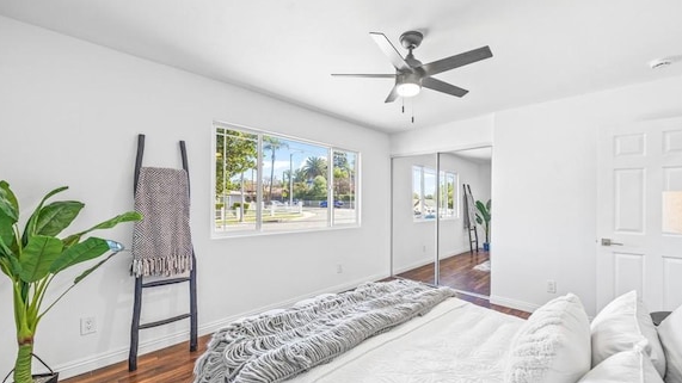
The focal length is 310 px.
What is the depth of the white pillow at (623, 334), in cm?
112.3
